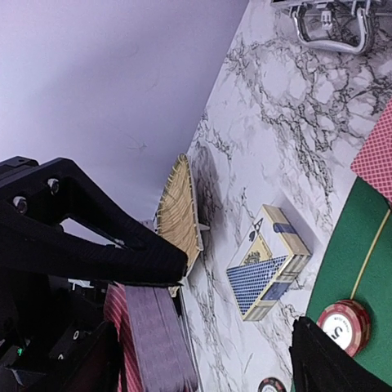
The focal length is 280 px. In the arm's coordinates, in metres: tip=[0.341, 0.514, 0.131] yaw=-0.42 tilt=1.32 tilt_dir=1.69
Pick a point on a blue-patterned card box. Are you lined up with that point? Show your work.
Blue-patterned card box: pixel (267, 261)
Where the gripper would land if lowered vertically: (377, 318)
Gap right in the picture ≈ -0.082 m
Gap up in the picture ≈ 0.062 m
Picture right, in the arm's axes = (cos(yaw), sin(yaw)) = (cos(-0.42), sin(-0.42)) = (0.913, -0.408)
Picture up, in the arm's axes = (-sin(yaw), cos(yaw)) = (0.408, 0.913)
Move = gap right × picture right + gap up × picture up = -0.082 × (0.913, -0.408) + 0.062 × (0.408, 0.913) = (-0.050, 0.090) m
New position = tip + move = (0.341, 0.514) + (-0.050, 0.090) = (0.291, 0.604) m
Distance to move = √((-0.050)² + 0.090²) = 0.103 m
Lined up (within 0.02 m)? 0.103 ≥ 0.02, so no
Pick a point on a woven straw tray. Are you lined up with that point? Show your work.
Woven straw tray: pixel (178, 203)
Where the gripper would land if lowered vertically: (377, 318)
Gap right in the picture ≈ -0.291 m
Gap up in the picture ≈ 0.218 m
Picture right, in the arm's axes = (cos(yaw), sin(yaw)) = (cos(-0.42), sin(-0.42)) = (0.913, -0.408)
Picture up, in the arm's axes = (-sin(yaw), cos(yaw)) = (0.408, 0.913)
Move = gap right × picture right + gap up × picture up = -0.291 × (0.913, -0.408) + 0.218 × (0.408, 0.913) = (-0.177, 0.318) m
New position = tip + move = (0.341, 0.514) + (-0.177, 0.318) = (0.164, 0.832) m
Distance to move = √((-0.177)² + 0.318²) = 0.364 m
Lined up (within 0.02 m)? 0.364 ≥ 0.02, so no
